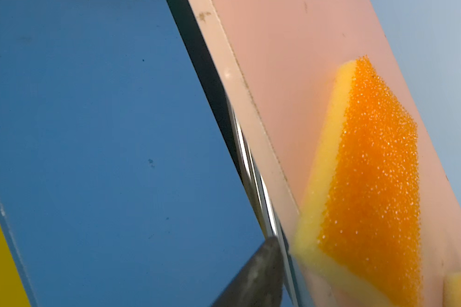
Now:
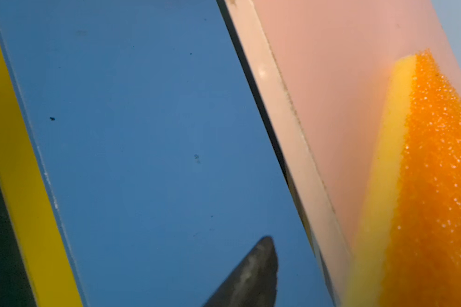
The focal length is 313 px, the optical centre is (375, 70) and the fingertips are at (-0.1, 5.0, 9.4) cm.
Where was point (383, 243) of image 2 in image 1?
[324, 200]
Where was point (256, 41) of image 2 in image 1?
[222, 50]
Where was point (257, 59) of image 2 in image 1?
[223, 64]
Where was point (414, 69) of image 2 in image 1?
[354, 71]
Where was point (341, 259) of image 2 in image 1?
[291, 213]
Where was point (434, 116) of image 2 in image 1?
[368, 108]
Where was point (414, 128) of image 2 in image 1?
[351, 117]
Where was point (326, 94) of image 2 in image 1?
[280, 91]
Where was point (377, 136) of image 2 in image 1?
[322, 125]
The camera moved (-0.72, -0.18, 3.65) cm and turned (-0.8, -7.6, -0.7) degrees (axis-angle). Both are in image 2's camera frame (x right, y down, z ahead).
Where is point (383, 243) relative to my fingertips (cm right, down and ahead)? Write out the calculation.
In image 1: (324, 200)
Lens distortion: small
Without the rotation = (324, 200) rotated by (0.8, 7.6, 0.7) degrees = (365, 193)
Disparity in y = 193 - 243 = -50 px
Pixels from centre = 193 - 70 = 123 px
Depth = (focal length * move down - pixels from centre * move ahead) / disparity = (313 * (-0.18) - 123 * 3.65) / (-50) = (-56.34 - 448.95) / (-50) = -505.29 / (-50) = 10.1 cm
Right of the camera ≈ 0.2 cm
Down from the camera ≈ 5.3 cm
From the fingertips = (right, down, depth) - fingertips = (0.2, 5.3, 10.1) - (-0.1, 5.0, 9.4) = (0.3, 0.3, 0.7) cm
Between the fingers? yes
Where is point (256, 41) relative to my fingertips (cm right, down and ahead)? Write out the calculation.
In image 1: (222, 50)
Lens distortion: small
Without the rotation = (222, 50) rotated by (0.8, 7.6, 0.7) degrees = (271, 45)
Disparity in x = 271 - 256 = 15 px
Pixels from centre = 271 - 375 = -104 px
Depth = (focal length * move right - pixels from centre * move ahead) / disparity = (313 * (-0.72) - (-104) * 3.65) / 15 = (-225.36 - (-379.6)) / 15 = 154.24 / 15 = 10.3 cm
Right of the camera = (x - centre x) * depth / focal length = (256 - 375) * 10.3 / 313 = -3.9 cm
Down from the camera = (y - centre y) * depth / focal length = (41 - 70) * 10.3 / 313 = -1.0 cm
From the fingertips = (right, down, depth) - fingertips = (-3.9, -1.0, 10.3) - (-0.1, 5.0, 9.4) = (-3.8, -6.0, 0.9) cm
Between the fingers? no
